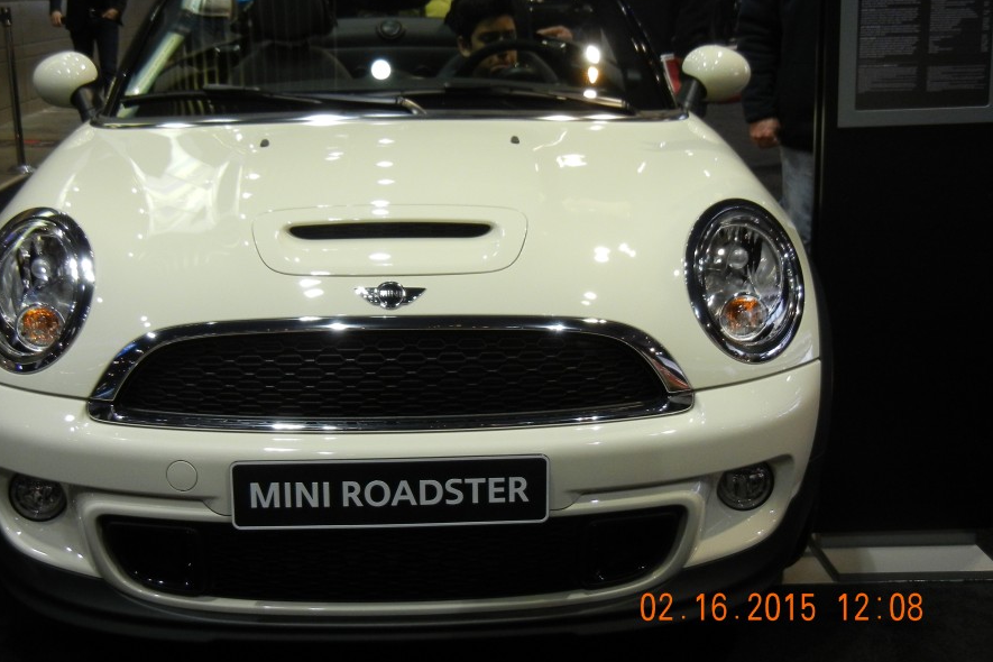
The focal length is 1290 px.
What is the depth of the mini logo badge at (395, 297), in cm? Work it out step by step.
Endpoints: (358, 292), (423, 292)
Actual size ~ 10.9 cm
Size in the image = 423 - 358 = 65 px
Depth = focal length * actual size / size in the image = 1290 * 10.9 / 65 = 216.3 cm
